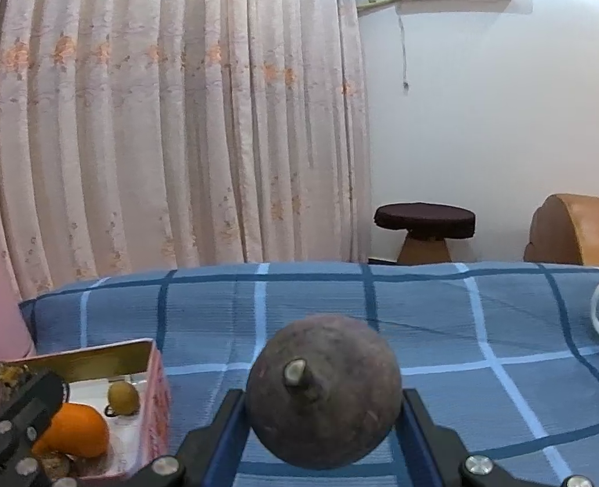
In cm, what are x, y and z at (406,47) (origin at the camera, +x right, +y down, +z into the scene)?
(72.3, -145.0, 221.1)

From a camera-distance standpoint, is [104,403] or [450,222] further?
[450,222]

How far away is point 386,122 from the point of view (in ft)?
8.007

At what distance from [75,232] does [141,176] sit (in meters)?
0.318

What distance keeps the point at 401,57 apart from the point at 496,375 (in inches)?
100.15

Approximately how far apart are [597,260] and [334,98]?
1.727 metres

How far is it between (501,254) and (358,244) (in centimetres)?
103.7

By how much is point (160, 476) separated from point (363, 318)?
0.903ft

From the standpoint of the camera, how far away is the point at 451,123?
2210 mm

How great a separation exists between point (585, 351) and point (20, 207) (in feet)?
3.909

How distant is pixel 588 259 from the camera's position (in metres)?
0.872

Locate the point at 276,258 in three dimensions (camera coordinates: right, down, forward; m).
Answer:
(-0.113, 0.073, 1.755)

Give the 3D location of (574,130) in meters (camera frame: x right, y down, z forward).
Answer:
(1.763, -0.848, 1.747)

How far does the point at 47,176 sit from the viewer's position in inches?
33.04

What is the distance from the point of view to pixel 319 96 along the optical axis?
2003 millimetres

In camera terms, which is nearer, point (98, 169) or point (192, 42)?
point (98, 169)

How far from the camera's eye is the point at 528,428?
185mm

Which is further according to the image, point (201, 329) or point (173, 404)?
point (201, 329)

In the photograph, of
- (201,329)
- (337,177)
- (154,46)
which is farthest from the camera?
(337,177)

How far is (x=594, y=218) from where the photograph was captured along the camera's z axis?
98.2 centimetres

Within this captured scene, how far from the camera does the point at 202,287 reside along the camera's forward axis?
35.0 centimetres

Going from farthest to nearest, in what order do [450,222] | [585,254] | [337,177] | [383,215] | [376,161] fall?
[376,161] > [337,177] > [383,215] > [450,222] > [585,254]

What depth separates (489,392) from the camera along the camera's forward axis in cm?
23.3
